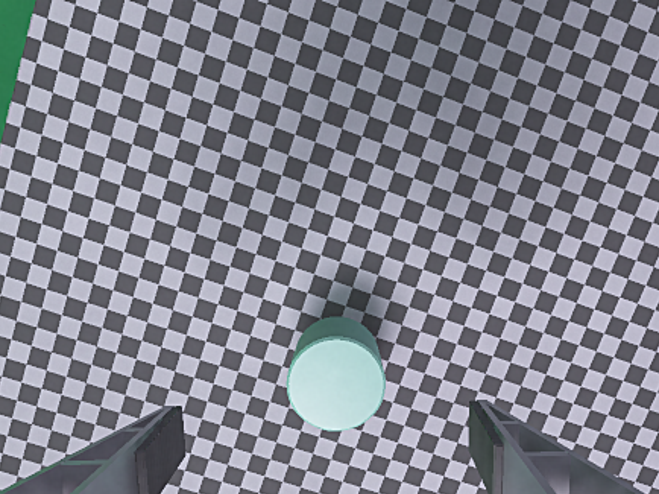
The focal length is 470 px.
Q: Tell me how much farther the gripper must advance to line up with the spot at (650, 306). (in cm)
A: About 7.8 cm, forward only.
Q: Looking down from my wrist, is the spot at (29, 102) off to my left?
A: Yes.
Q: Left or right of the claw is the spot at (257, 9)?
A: My answer: left.
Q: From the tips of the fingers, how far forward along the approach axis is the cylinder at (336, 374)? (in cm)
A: Roughly 4.0 cm ahead of the tips.
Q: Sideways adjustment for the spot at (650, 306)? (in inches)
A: Close to 5.7 in right.
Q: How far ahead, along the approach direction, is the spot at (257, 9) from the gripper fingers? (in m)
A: Still 0.073 m.
